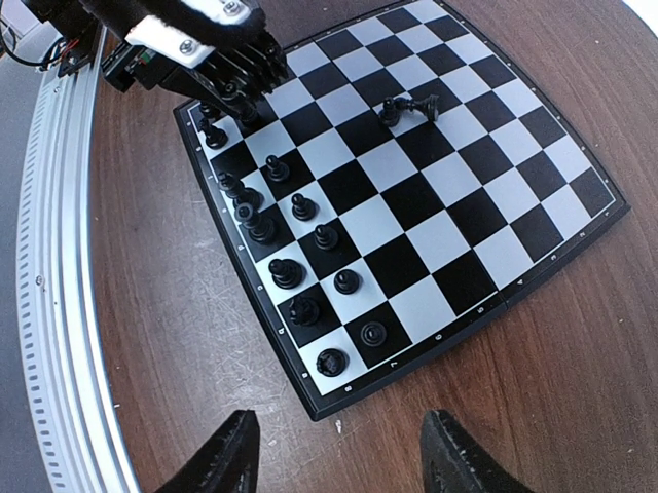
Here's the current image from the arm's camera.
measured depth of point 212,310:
241 millimetres.
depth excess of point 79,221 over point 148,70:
120 millimetres.
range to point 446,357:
212 millimetres.
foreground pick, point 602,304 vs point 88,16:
Point 602,304.
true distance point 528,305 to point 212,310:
225 millimetres.
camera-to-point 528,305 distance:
213 millimetres.
